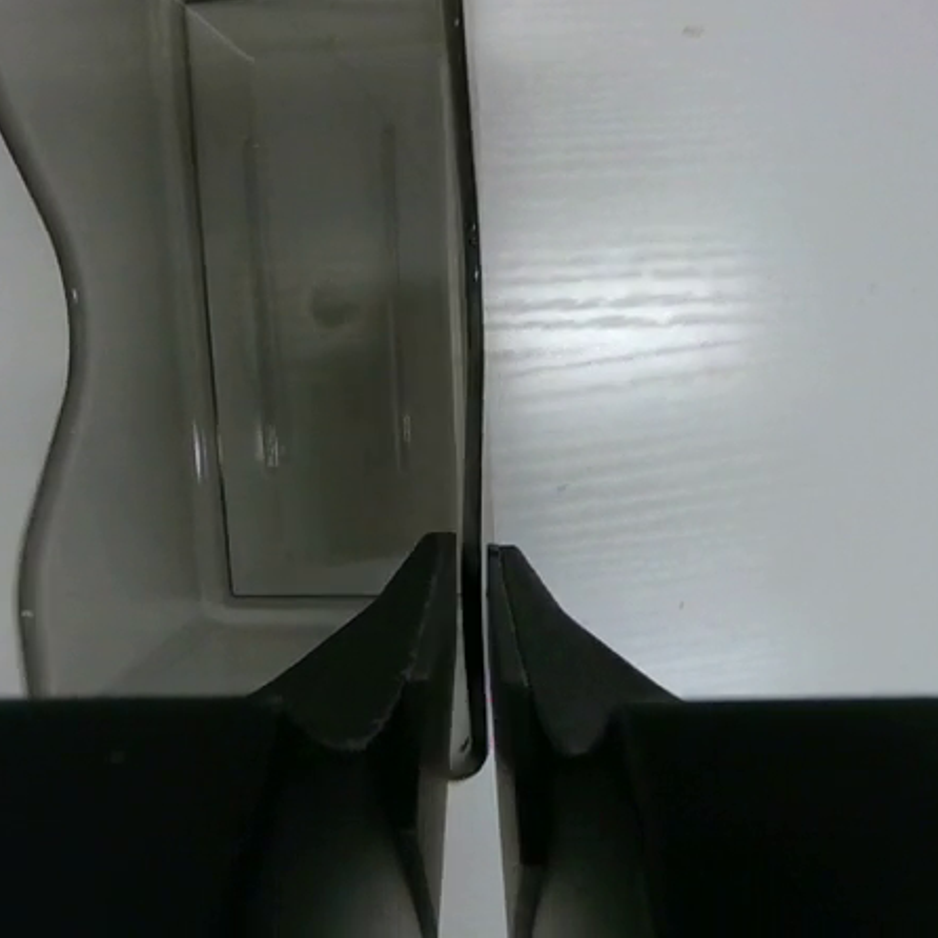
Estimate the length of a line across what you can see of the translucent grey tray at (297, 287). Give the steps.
Physical size ≈ 9.5 cm
Edge pixels: (68, 312), (477, 282)
Size in pixels = √((477 - 68)² + (312 - 282)²) = 410 px
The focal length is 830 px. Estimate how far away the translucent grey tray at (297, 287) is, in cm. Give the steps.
Depth = focal length · physical size / size in pixels = 830 · 9.5 / 410 = 19.2 cm
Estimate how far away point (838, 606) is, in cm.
22.4
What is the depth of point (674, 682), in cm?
22.5
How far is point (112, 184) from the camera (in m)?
0.182
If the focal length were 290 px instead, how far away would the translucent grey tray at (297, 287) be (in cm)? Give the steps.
Depth = focal length · physical size / size in pixels = 290 · 9.5 / 410 = 6.7 cm
